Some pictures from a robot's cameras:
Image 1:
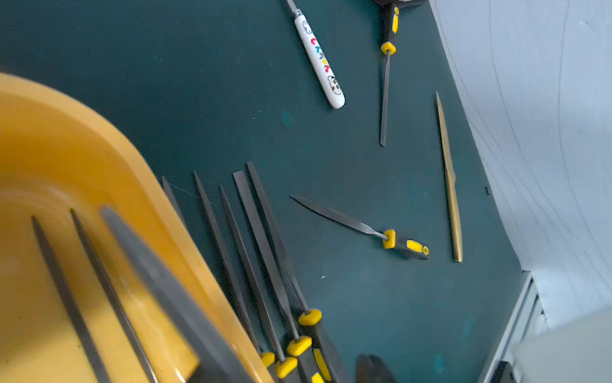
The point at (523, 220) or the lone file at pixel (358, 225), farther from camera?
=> The point at (523, 220).
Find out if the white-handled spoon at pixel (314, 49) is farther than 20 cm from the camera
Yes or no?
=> Yes.
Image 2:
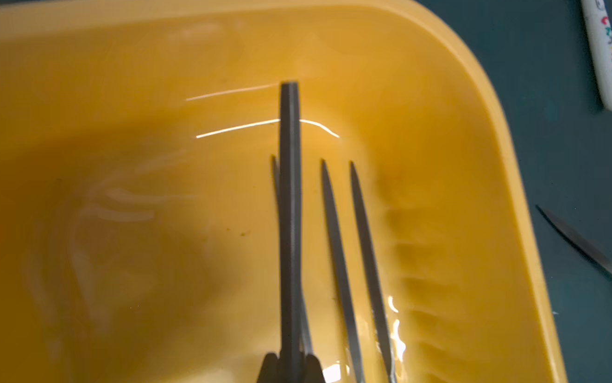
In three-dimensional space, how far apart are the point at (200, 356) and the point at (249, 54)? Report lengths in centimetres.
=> 11 cm.
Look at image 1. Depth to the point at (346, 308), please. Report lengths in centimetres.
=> 25 cm.
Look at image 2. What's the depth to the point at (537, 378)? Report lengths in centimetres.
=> 10 cm.
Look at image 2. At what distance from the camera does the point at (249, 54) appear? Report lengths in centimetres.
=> 9 cm.
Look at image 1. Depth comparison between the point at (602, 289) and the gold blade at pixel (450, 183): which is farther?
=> The point at (602, 289).
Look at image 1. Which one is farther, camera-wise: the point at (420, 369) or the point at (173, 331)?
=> The point at (420, 369).
